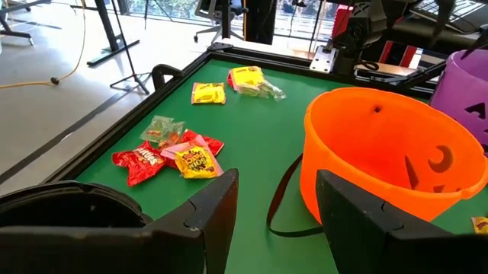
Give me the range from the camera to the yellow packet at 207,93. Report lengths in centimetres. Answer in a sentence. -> The yellow packet at 207,93 has a depth from the camera of 54.3 centimetres.
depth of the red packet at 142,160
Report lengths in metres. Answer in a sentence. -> From where the picture was taken, the red packet at 142,160 is about 0.380 metres away.
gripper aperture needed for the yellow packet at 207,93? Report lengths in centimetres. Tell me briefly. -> The yellow packet at 207,93 has a width of 7.1 centimetres.
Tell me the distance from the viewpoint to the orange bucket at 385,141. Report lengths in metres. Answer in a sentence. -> The distance from the camera to the orange bucket at 385,141 is 0.353 metres.
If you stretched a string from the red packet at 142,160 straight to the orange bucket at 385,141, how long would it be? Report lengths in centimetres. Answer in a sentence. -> A straight line from the red packet at 142,160 to the orange bucket at 385,141 would be 36.2 centimetres long.
